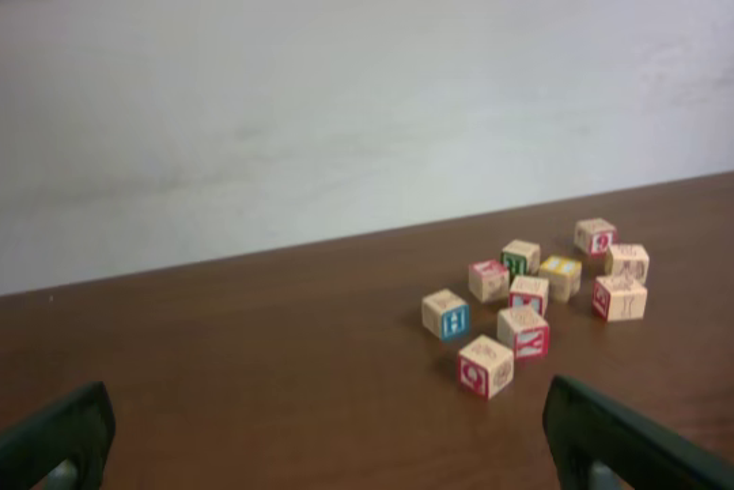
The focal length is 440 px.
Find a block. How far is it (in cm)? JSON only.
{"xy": [485, 358], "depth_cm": 33.7}
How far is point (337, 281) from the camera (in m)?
0.54
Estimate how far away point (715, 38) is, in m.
0.57
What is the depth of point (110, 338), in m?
0.50
